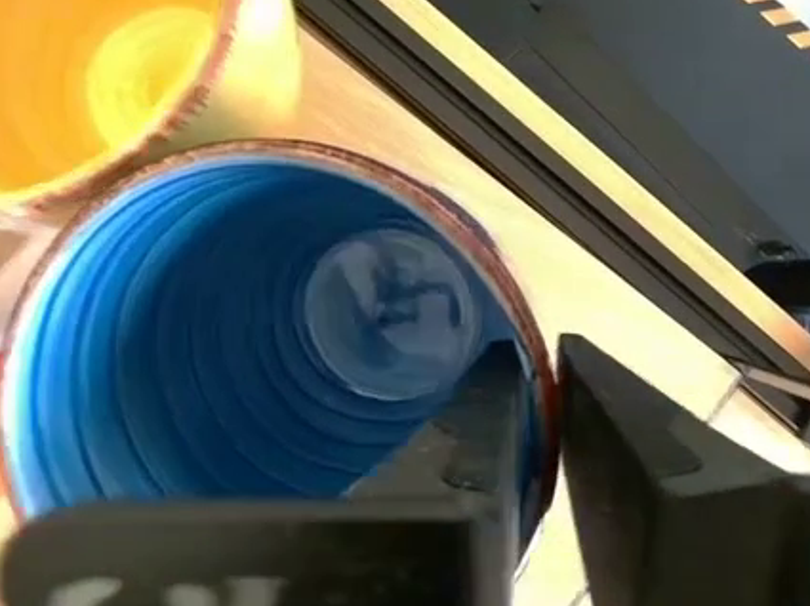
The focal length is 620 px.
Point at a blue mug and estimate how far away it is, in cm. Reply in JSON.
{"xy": [267, 302], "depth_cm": 13.9}
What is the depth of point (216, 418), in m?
0.12
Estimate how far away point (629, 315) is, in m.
0.20
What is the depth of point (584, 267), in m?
0.20
